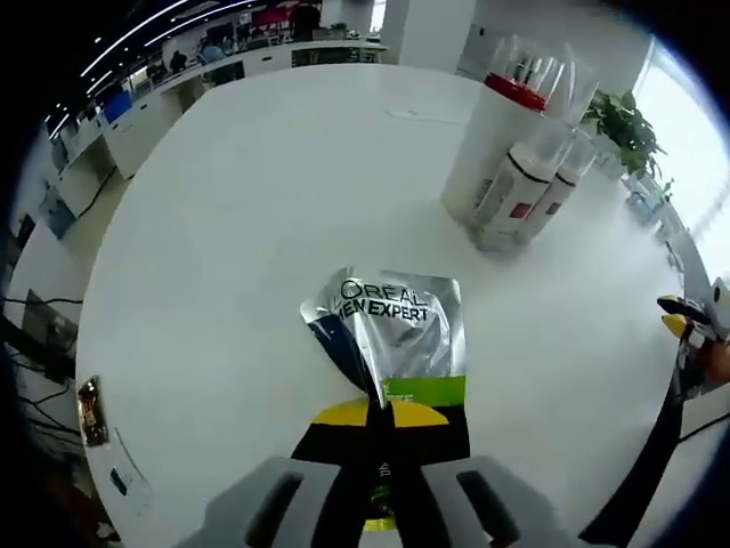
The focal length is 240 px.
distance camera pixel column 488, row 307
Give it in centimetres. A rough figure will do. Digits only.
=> 17
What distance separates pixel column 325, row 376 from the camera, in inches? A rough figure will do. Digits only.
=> 5
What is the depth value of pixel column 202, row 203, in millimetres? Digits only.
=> 192
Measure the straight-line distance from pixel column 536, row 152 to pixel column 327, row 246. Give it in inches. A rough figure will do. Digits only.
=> 6
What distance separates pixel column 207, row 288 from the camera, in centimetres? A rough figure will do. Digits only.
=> 15
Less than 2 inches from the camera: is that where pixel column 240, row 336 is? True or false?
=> False.
